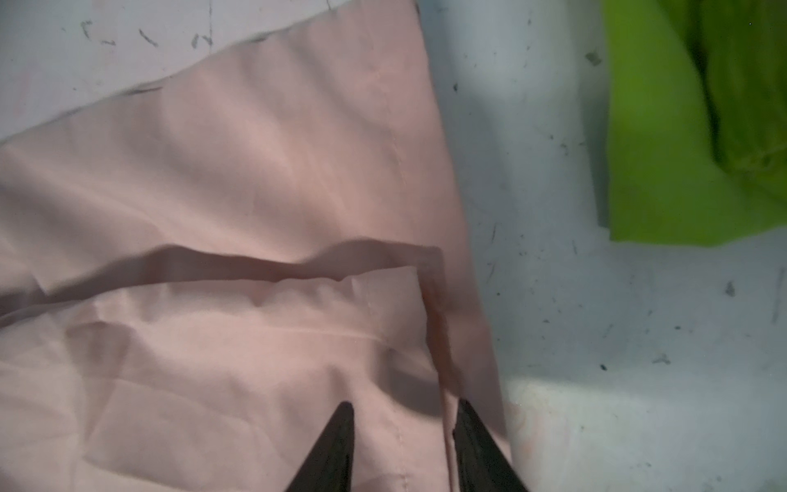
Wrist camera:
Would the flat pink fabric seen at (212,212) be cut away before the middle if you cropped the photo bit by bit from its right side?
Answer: No
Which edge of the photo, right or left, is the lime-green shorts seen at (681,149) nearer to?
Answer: Right
